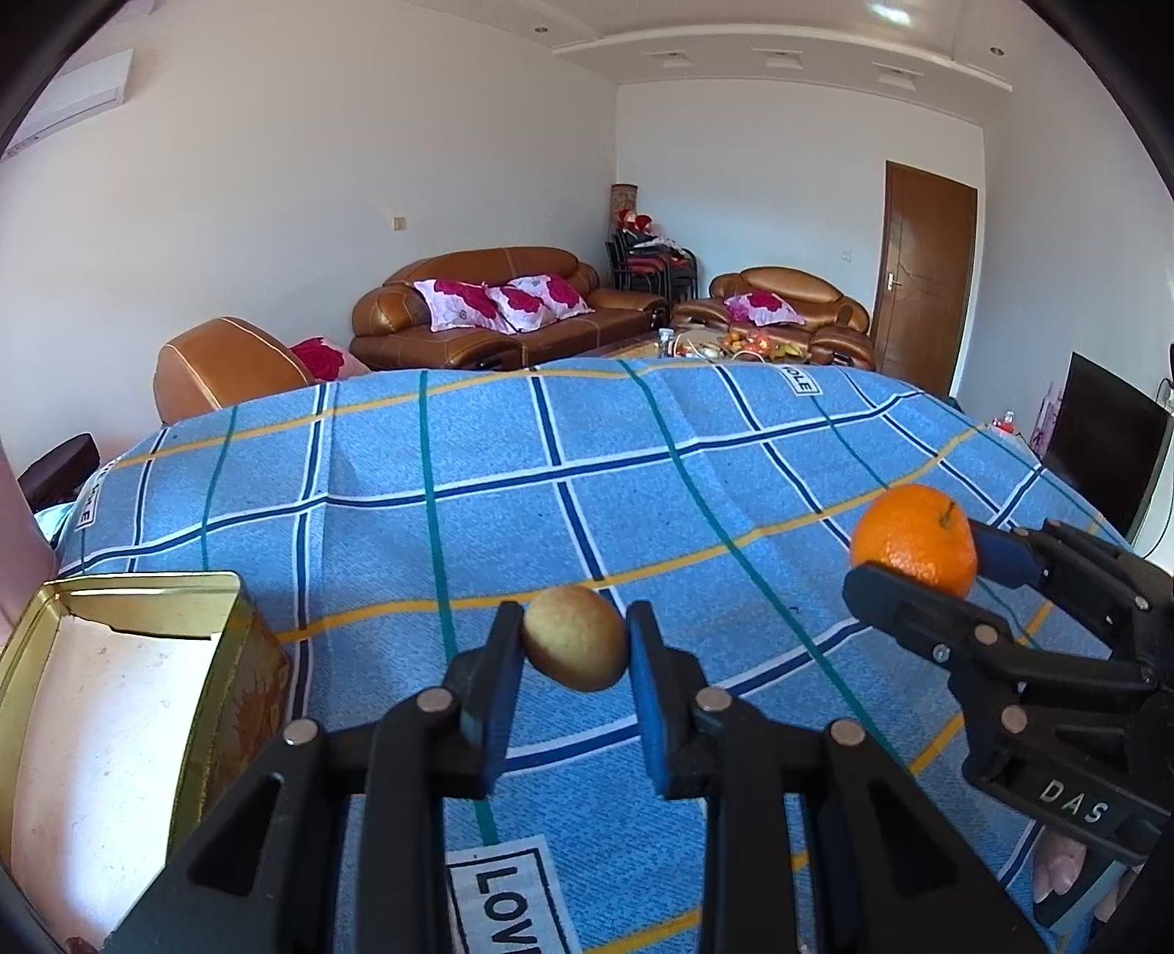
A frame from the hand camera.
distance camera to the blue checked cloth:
0.25 m.
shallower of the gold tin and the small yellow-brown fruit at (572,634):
The small yellow-brown fruit.
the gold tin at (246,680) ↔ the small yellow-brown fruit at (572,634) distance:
0.13 m.
